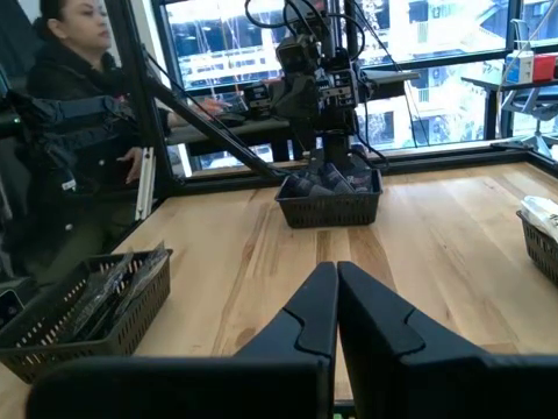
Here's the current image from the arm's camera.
quick q: the spot at 231,105 farther from cam than the spot at 494,299?

yes

Between the spot at 231,105 and the spot at 198,18, how far is it? (in cm) Just the number.

264.5

Estimate depth: the spot at 135,129. (in cm) Just the number.

97.1

